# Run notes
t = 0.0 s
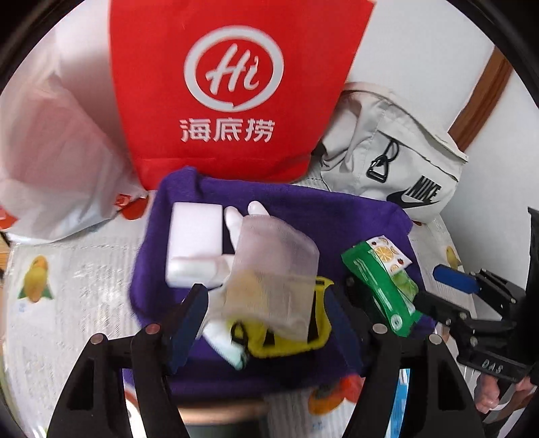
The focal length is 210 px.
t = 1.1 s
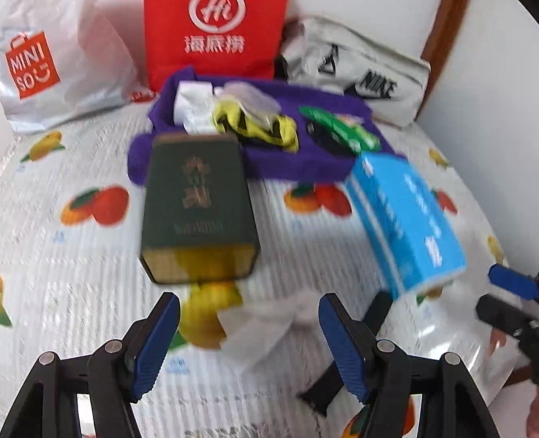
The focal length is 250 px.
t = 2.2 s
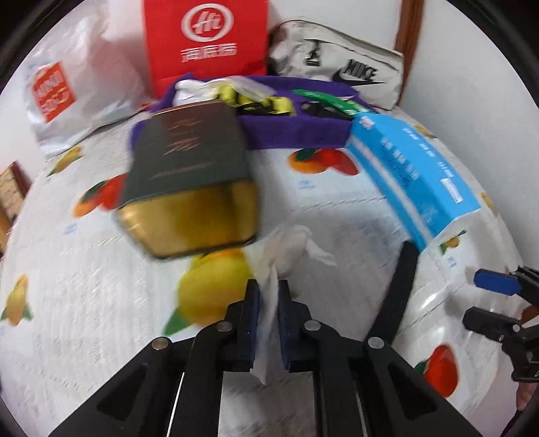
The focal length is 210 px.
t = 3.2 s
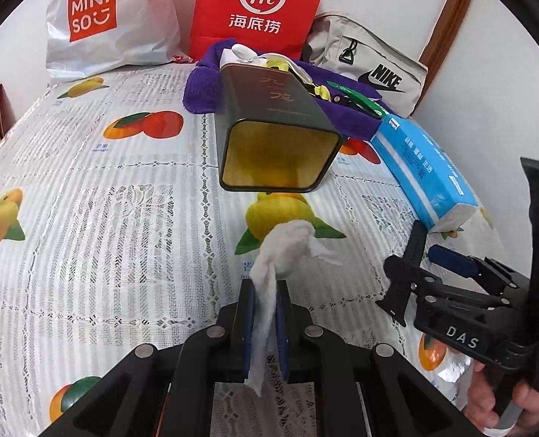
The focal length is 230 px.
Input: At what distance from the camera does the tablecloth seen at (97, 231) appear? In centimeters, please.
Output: 11.8 cm
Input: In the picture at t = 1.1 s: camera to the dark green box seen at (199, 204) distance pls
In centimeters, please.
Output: 16.2 cm
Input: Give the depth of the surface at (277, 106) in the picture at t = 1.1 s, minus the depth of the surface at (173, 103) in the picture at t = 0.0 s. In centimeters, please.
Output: 18.7 cm
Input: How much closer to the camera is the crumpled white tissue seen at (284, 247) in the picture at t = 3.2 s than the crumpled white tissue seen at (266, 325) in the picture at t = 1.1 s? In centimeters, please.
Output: 6.4 cm
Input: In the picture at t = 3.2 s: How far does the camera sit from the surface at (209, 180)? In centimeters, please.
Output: 17.0 cm
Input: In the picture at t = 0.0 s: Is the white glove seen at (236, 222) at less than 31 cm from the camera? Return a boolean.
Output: true
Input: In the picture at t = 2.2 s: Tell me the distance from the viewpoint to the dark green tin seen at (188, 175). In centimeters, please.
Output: 9.5 cm
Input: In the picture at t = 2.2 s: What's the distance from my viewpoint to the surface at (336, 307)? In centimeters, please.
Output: 12.4 cm
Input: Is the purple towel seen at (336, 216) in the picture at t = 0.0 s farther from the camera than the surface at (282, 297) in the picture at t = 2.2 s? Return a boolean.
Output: true
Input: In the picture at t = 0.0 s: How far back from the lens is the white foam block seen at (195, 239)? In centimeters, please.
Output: 17.7 cm
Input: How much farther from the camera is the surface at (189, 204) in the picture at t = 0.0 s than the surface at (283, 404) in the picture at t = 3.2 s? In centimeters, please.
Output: 10.1 cm
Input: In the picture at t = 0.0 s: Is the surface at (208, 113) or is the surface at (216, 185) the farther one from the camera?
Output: the surface at (216, 185)
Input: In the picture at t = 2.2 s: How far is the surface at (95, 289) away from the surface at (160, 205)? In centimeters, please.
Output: 10.0 cm
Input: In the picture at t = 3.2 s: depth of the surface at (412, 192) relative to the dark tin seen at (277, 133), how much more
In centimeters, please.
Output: 9.9 cm
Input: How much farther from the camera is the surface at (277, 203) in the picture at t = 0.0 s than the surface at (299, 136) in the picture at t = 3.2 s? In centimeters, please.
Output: 10.6 cm
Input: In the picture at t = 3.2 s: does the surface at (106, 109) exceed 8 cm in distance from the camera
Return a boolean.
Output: true
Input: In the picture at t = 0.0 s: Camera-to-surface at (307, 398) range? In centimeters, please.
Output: 15.7 cm
